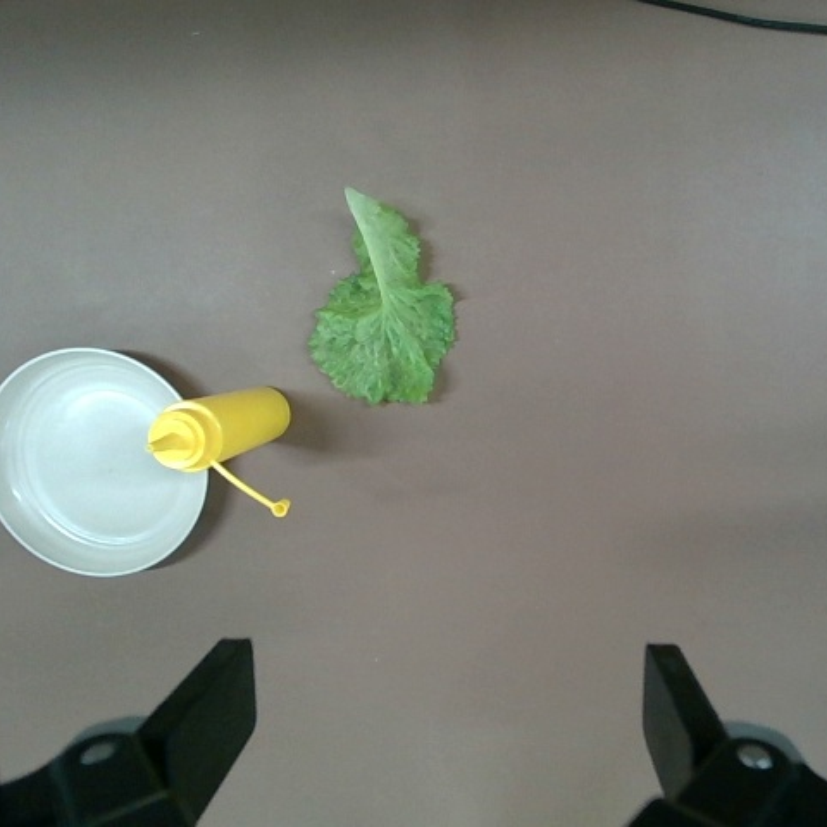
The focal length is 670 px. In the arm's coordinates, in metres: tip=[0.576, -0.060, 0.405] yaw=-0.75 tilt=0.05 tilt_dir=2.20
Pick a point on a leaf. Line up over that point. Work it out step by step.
Leaf: at (385, 331)
Spot straight below the gripper: (506, 436)
Error right in the image ≈ -0.097 m
Error up in the image ≈ 0.088 m
Image right, in the arm's axes = (cos(yaw), sin(yaw)) = (cos(-0.75), sin(-0.75)) = (0.732, -0.682)
Image up, in the arm's axes = (-sin(yaw), cos(yaw)) = (0.682, 0.732)
Move = error right × image right + error up × image up = -0.097 × (0.732, -0.682) + 0.088 × (0.682, 0.732) = (-0.011, 0.131) m
Goal = tip + move = (0.576, -0.060) + (-0.011, 0.131) = (0.565, 0.071) m
Length of the move = √((-0.011)² + 0.131²) = 0.131 m
Lined up before the move (within 0.02 m)? 0.131 ≥ 0.02, so no
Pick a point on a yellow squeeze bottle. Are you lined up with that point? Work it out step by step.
Yellow squeeze bottle: at (197, 435)
Spot straight below the gripper: (506, 436)
Error right in the image ≈ -0.192 m
Error up in the image ≈ 0.022 m
Image right, in the arm's axes = (cos(yaw), sin(yaw)) = (cos(-0.75), sin(-0.75)) = (0.732, -0.682)
Image up, in the arm's axes = (-sin(yaw), cos(yaw)) = (0.682, 0.732)
Move = error right × image right + error up × image up = -0.192 × (0.732, -0.682) + 0.022 × (0.682, 0.732) = (-0.126, 0.147) m
Goal = tip + move = (0.576, -0.060) + (-0.126, 0.147) = (0.450, 0.087) m
Length of the move = √((-0.126)² + 0.147²) = 0.194 m
Lined up (within 0.02 m)? 0.194 ≥ 0.02, so no
